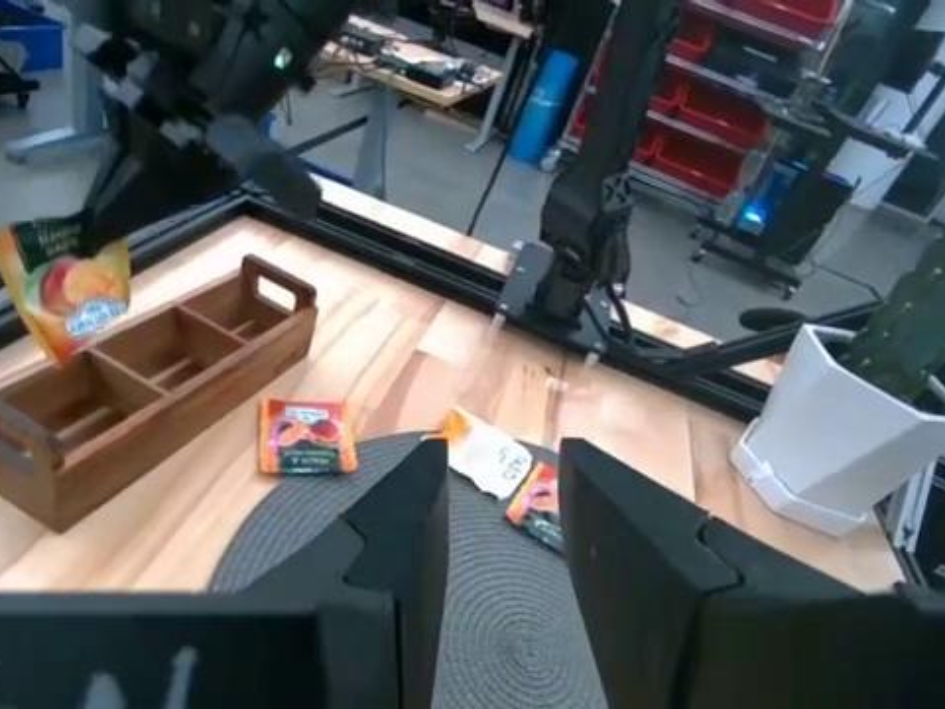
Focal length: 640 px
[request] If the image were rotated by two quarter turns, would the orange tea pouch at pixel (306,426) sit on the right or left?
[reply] Right.
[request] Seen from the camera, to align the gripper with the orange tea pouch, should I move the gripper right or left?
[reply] Left.
